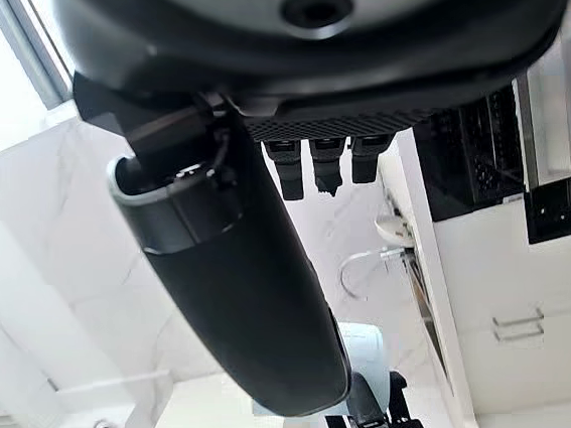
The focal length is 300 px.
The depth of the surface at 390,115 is 2.8 inches.
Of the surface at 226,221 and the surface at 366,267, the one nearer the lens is the surface at 226,221.
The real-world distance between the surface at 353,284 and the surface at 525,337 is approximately 27.1 inches.
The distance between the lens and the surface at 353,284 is 56.9 inches.
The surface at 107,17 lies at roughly 1.7 inches from the camera.
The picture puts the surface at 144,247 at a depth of 2.7 inches.
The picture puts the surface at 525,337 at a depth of 33.7 inches.
